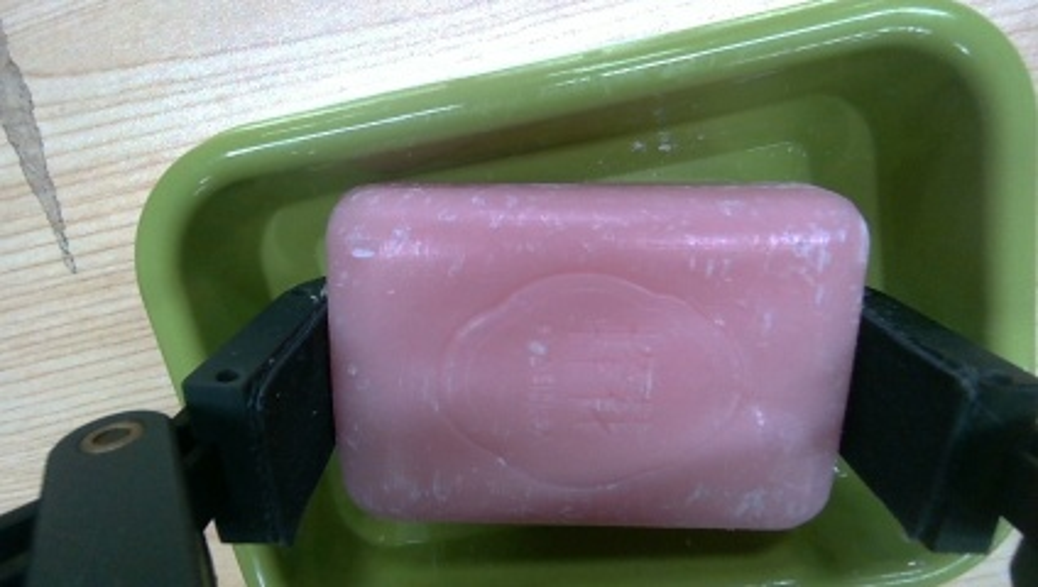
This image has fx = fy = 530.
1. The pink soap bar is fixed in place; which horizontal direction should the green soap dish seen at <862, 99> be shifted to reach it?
left
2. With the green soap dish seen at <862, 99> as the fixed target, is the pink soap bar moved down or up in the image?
up
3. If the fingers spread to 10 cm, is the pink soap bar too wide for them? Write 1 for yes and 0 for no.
0
